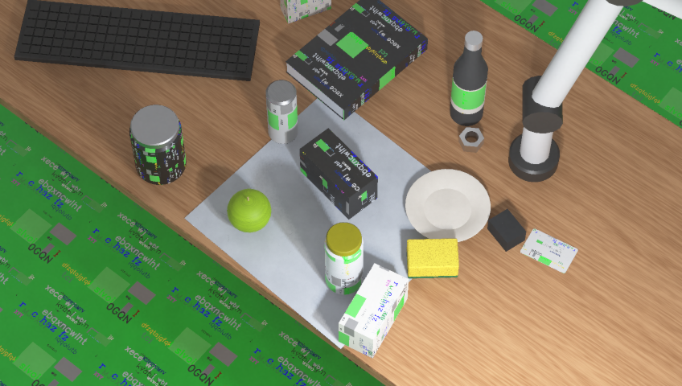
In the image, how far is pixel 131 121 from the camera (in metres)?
3.212

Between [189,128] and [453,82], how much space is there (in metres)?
0.482

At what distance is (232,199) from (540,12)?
143.6cm

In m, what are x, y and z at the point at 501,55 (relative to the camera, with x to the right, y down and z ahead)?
(0.293, -0.250, 3.439)

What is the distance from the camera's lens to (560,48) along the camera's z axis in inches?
119.06

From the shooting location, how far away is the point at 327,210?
10.743 feet

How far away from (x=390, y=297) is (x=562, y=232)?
13.80 inches

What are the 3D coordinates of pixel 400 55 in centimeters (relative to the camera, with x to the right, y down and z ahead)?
(10.8, -24.7, 339.6)

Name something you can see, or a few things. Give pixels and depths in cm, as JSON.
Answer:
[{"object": "box", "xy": [373, 310], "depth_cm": 309.4}, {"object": "block", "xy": [507, 230], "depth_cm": 321.8}]

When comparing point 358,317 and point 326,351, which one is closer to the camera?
point 358,317

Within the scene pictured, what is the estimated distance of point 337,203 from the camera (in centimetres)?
326.2

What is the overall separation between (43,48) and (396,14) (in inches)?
25.47

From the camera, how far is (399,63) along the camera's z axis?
3.391 m

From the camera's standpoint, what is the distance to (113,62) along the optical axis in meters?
3.418

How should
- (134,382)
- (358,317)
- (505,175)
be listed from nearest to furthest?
1. (358,317)
2. (505,175)
3. (134,382)

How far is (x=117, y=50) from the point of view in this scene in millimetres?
3427

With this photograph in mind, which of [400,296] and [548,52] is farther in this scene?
[548,52]

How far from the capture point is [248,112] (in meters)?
3.379
